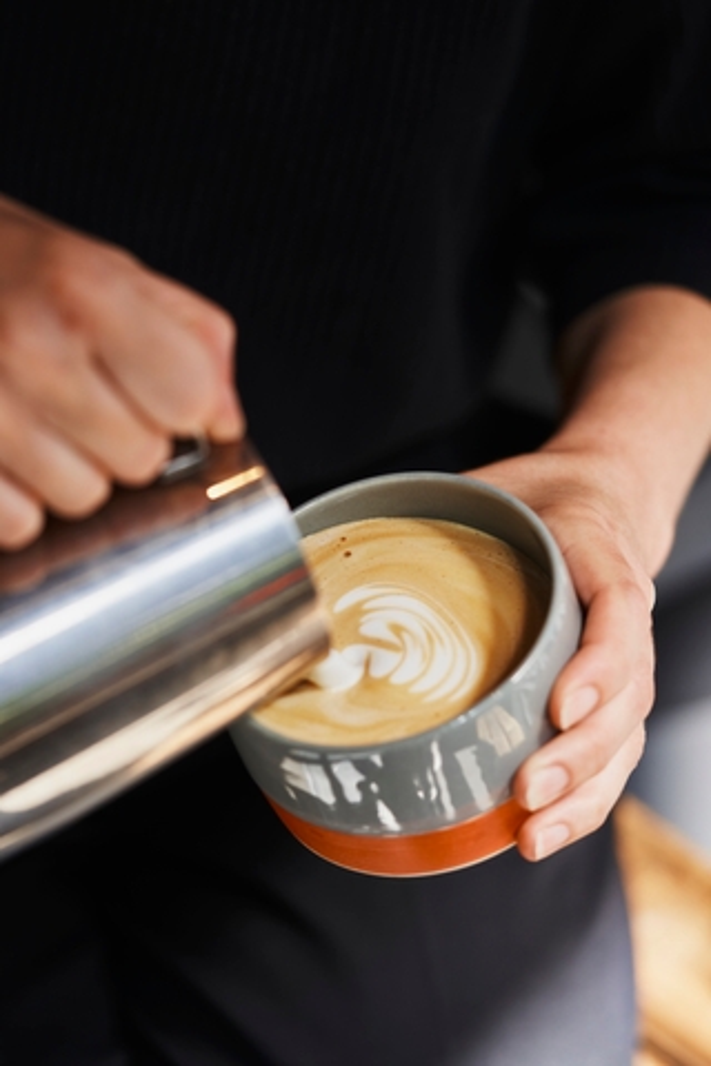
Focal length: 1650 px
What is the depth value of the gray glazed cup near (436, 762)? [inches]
The camera is 17.1 inches from the gray glazed cup near (436, 762).
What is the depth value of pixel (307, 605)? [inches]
The camera is 17.4 inches from pixel (307, 605).
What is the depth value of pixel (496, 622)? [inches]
The camera is 19.3 inches from pixel (496, 622).
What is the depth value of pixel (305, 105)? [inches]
The camera is 25.0 inches from pixel (305, 105).
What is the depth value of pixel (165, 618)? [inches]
The camera is 16.8 inches from pixel (165, 618).
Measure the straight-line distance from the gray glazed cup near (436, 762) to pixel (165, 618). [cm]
They're about 8.1 centimeters apart.
